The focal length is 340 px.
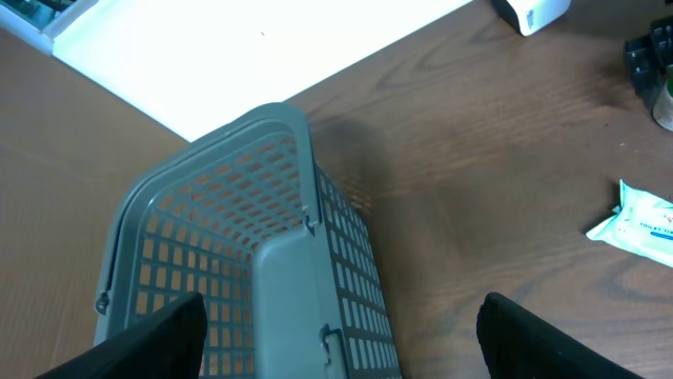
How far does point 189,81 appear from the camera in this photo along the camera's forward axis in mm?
745

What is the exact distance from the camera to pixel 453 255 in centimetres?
50.5

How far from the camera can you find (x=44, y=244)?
20.07 inches

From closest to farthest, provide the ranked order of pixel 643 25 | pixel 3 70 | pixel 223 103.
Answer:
pixel 643 25 < pixel 3 70 < pixel 223 103

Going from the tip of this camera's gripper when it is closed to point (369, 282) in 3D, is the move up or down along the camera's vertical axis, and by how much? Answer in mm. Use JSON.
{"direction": "down", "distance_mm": 85}

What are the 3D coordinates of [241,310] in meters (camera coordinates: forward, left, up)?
(0.571, 0.164, -0.200)

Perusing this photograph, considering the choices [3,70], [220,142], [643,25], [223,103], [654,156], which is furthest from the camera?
[223,103]

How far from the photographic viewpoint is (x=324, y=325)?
0.270 metres

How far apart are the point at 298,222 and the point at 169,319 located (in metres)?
0.520

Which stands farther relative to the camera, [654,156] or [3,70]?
[3,70]

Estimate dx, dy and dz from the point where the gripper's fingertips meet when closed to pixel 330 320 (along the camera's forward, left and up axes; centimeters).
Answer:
(17.5, 0.6, -6.9)

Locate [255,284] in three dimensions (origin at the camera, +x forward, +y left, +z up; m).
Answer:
(0.615, 0.152, -0.170)

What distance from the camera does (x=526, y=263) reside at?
1.508 ft

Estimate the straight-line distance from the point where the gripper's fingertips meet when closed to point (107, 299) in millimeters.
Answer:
394

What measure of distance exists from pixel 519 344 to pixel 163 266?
0.480m

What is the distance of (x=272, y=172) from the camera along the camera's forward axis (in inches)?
18.37

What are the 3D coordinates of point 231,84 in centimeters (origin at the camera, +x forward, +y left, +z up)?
(76.6, 24.1, 23.8)

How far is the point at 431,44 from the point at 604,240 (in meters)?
0.459

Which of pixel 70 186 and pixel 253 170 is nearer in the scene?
pixel 253 170

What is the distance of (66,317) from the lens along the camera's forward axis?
0.493m

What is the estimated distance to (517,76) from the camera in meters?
0.567

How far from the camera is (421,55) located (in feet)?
2.231

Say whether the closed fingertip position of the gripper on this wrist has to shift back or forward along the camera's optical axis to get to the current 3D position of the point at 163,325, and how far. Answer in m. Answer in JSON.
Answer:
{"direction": "back", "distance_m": 0.017}

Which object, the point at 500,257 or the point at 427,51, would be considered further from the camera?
the point at 427,51

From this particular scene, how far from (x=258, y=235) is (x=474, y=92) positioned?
0.457m

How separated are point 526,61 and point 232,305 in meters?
0.635

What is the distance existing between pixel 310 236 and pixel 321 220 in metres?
0.017
